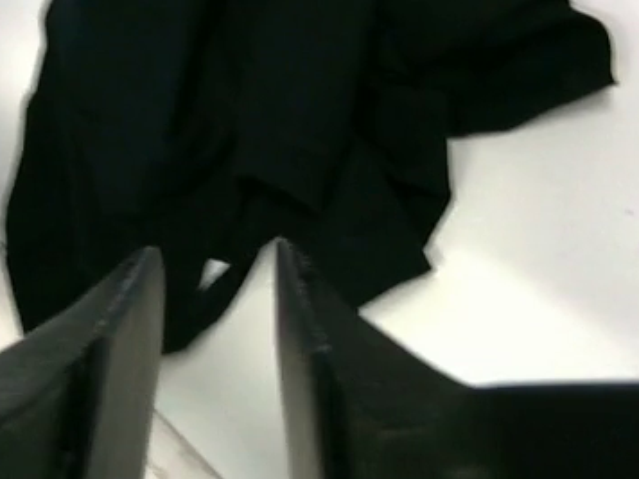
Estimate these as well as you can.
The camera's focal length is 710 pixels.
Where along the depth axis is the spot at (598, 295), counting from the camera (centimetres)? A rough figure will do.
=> approx. 30 cm
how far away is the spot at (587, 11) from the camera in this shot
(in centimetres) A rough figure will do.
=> approx. 31 cm
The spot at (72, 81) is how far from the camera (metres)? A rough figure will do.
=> approx. 0.41 m
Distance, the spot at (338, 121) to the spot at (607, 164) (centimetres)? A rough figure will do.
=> approx. 11 cm
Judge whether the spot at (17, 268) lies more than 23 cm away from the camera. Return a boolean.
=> true
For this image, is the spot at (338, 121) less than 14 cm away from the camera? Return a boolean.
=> false
